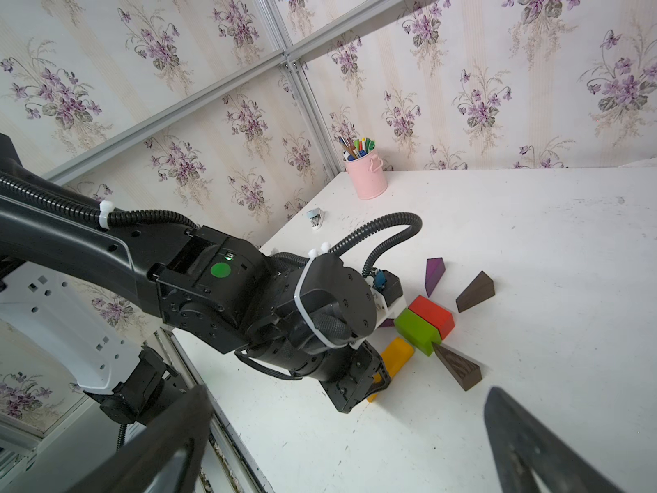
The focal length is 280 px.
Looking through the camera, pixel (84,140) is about 59.7 cm away.
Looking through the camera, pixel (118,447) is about 49.8 cm away.
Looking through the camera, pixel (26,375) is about 59.8 cm away.
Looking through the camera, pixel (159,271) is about 21.5 cm away.
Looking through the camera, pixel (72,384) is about 64.7 cm away.
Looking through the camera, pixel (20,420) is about 60.3 cm away.
